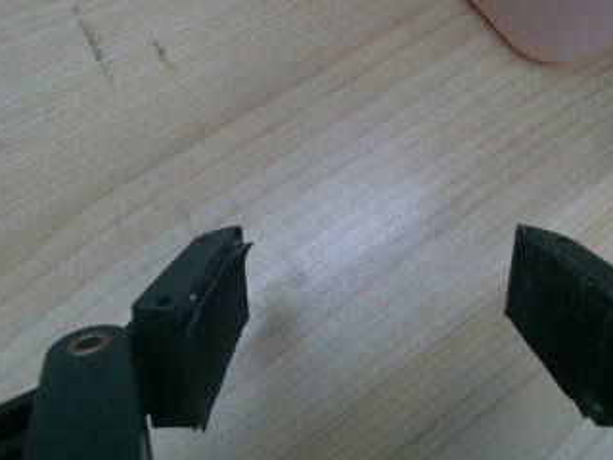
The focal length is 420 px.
Q1. Taking 300 millimetres as the threshold, is pixel (516, 217) beyond it from the camera?
a. No b. Yes
A1. a

Q2. Determine the distance from pixel (363, 428) to pixel (104, 355).
a. 22 millimetres b. 42 millimetres c. 79 millimetres
A2. c

Q3. Not the pixel distance, the real one: how far is pixel (577, 390) from pixel (489, 267)?
a. 98 millimetres b. 59 millimetres
A3. b

